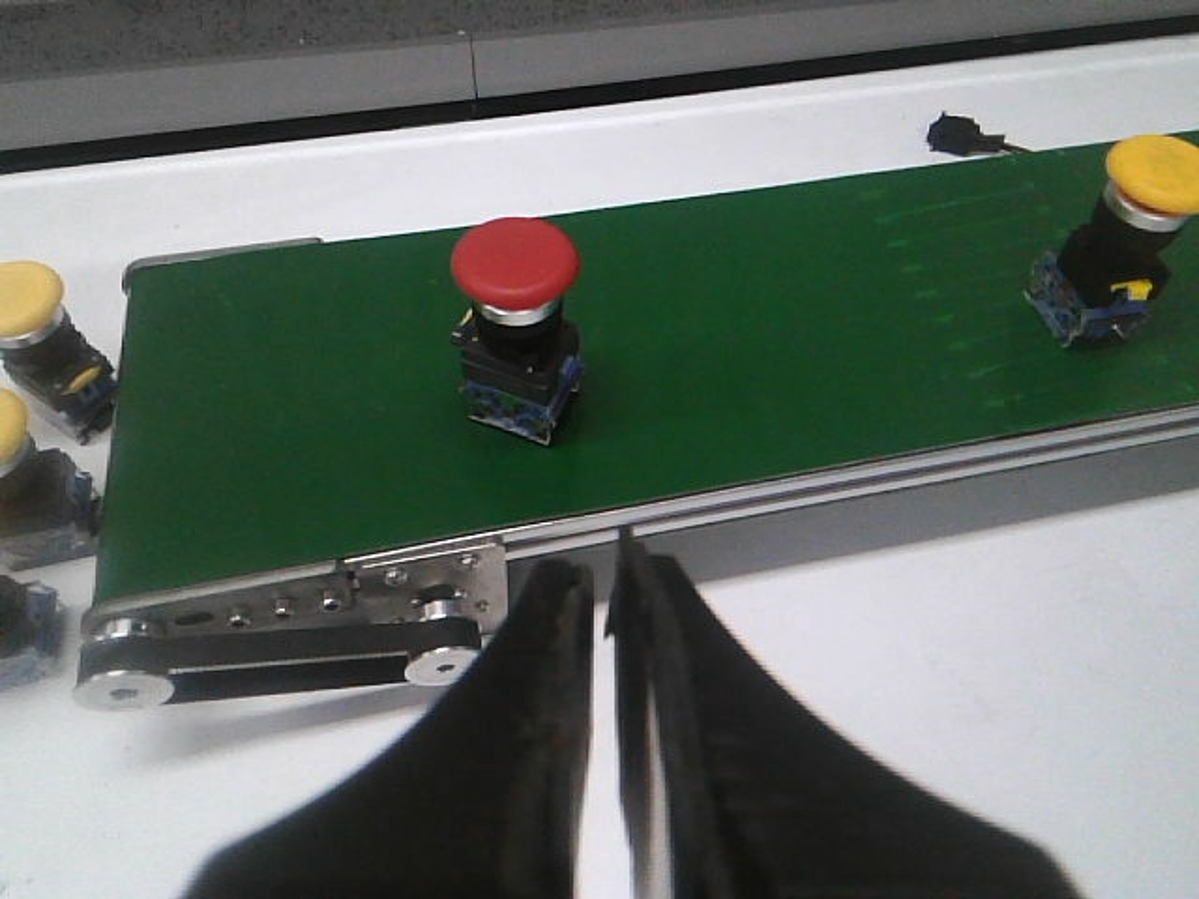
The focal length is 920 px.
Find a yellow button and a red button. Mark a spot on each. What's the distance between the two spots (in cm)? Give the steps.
Yellow button: at (1151, 167), depth: about 30.9 cm
Red button: at (510, 263), depth: about 27.5 cm
Gap across the image: about 21.4 cm
Depth gap = 30.9 - 27.5 = 3.4 cm
Total distance = sqrt(gap across the image^2 + depth gap^2) = sqrt(21.4^2 + 3.4^2) = 21.7 cm
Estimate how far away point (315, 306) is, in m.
0.37
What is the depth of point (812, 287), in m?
0.38
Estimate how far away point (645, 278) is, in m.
0.38
